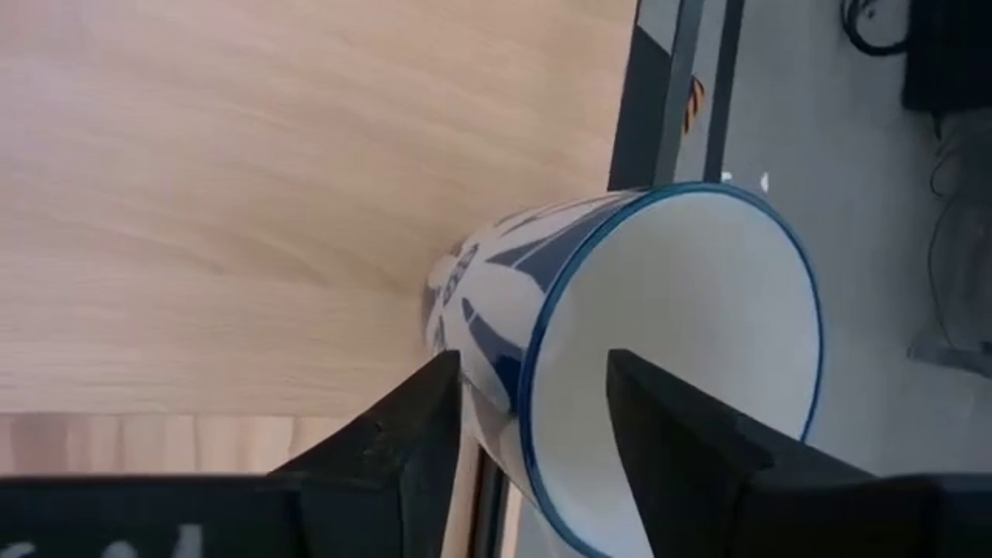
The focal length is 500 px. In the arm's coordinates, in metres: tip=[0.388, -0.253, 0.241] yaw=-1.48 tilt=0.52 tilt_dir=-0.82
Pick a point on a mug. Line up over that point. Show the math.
Mug: pixel (659, 272)
Going straight down, the gripper lands at: (423, 319)
Error right in the picture ≈ 0.039 m
Error up in the picture ≈ 0.020 m
Picture right, in the arm's axes = (cos(yaw), sin(yaw)) = (cos(-1.48), sin(-1.48)) = (0.091, -0.996)
Picture up, in the arm's axes = (-sin(yaw), cos(yaw)) = (0.996, 0.091)
Move = error right × picture right + error up × picture up = 0.039 × (0.091, -0.996) + 0.020 × (0.996, 0.091) = (0.023, -0.037) m
Target = tip + move = (0.388, -0.253) + (0.023, -0.037) = (0.411, -0.290) m
Distance to move = √(0.023² + (-0.037)²) = 0.044 m
Lined up to begin with (within 0.02 m)? 0.044 ≥ 0.02, so no
